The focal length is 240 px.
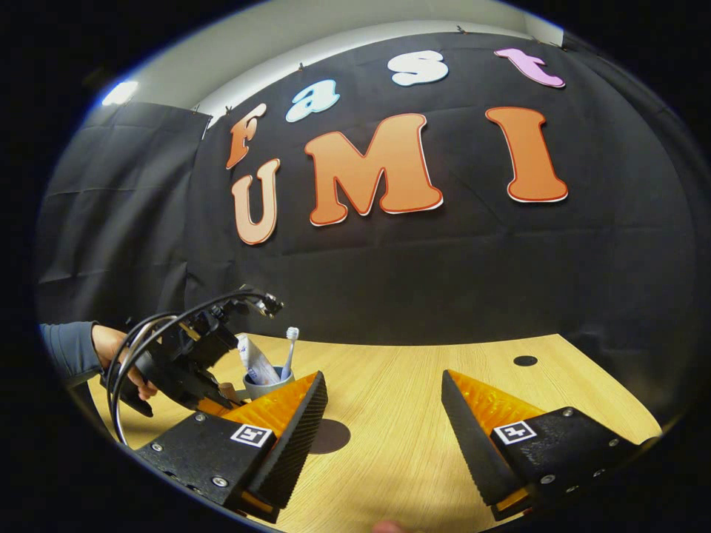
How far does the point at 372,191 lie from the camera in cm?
56.5

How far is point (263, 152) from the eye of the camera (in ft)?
2.433

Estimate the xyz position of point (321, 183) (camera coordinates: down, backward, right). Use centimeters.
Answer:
(-26.6, -63.1, -10.1)

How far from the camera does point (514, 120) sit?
36.9 centimetres

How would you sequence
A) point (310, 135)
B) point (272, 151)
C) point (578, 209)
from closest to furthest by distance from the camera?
1. point (578, 209)
2. point (310, 135)
3. point (272, 151)

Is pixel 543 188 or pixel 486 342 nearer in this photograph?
pixel 543 188

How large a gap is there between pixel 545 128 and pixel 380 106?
1.470 feet

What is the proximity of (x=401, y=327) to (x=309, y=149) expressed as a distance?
2.094ft

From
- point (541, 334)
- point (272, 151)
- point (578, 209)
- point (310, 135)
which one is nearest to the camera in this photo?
point (578, 209)

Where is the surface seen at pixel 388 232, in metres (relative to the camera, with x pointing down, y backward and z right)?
(-0.094, -0.563, 0.078)

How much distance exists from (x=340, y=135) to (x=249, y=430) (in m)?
0.720

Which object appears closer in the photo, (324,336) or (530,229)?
(530,229)

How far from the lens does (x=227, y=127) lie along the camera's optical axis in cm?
86.4

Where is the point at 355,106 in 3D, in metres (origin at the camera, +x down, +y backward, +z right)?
(-0.538, -0.556, -0.018)

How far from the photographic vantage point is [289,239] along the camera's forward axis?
2.327ft

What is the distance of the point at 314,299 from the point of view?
0.695 meters

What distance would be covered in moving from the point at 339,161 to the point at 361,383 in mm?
613

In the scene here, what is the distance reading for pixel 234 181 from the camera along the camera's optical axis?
2.728 ft

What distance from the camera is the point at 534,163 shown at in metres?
0.373

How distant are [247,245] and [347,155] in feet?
1.648

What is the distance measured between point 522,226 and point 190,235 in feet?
4.196

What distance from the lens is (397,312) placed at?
58.3cm

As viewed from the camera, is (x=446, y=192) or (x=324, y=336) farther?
(x=324, y=336)
